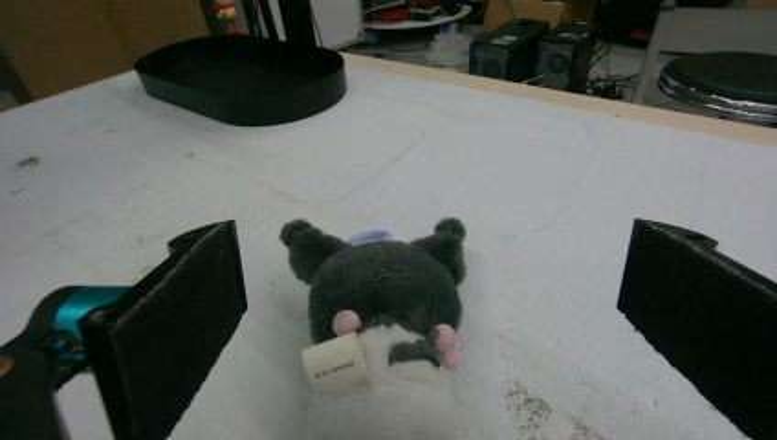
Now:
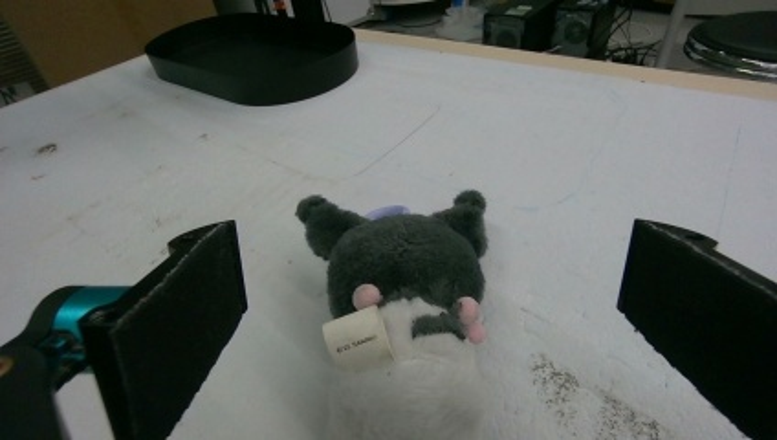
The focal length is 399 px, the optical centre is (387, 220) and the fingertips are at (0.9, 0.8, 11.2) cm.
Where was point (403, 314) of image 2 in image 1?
[381, 340]
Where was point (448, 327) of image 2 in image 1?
[424, 354]
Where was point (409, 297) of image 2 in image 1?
[388, 324]
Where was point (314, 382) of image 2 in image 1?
[291, 407]
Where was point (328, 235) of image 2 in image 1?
[311, 260]
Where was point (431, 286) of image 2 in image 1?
[410, 313]
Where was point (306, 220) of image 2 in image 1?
[290, 244]
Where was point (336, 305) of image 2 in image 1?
[316, 330]
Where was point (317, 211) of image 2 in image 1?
[301, 236]
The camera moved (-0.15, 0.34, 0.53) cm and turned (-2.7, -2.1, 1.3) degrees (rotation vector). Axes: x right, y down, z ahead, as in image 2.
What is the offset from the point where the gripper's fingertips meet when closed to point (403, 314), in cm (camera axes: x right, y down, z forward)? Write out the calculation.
Match in image 1: (381, 340)
Lens distortion: small
Without the rotation = (381, 340) rotated by (2.7, 2.1, -1.3) degrees = (398, 320)
Shift in y = 320 − 314 = 6 px, too small to triangulate
Estimated depth ≈ 12.9 cm
Right of the camera = (x − centre x) × depth ÷ focal length = (403 − 387) × 12.9 ÷ 399 = 0.5 cm
Down from the camera = (y − centre y) × depth ÷ focal length = (314 − 220) × 12.9 ÷ 399 = 3.0 cm
From the fingertips = (right, down, depth) − fingertips = (0.5, 3.0, 12.9) − (0.9, 0.8, 11.2) = (-0.4, 2.2, 1.7) cm
If I closed now, would that point be between the fingertips? no
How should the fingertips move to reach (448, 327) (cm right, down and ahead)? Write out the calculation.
Match in image 1: (424, 354)
Lens distortion: small
Without the rotation = (424, 354) rotated by (2.7, 2.1, -1.3) degrees = (441, 333)
Shift in x = 441 − 448 = -7 px, too small to triangulate
Estimated depth ≈ 12.7 cm
Right of the camera = (x − centre x) × depth ÷ focal length = (448 − 387) × 12.7 ÷ 399 = 1.9 cm
Down from the camera = (y − centre y) × depth ÷ focal length = (327 − 220) × 12.7 ÷ 399 = 3.4 cm
From the fingertips = (right, down, depth) − fingertips = (1.9, 3.4, 12.7) − (0.9, 0.8, 11.2) = (1.0, 2.6, 1.5) cm
If I closed now, would that point be between the fingertips? no
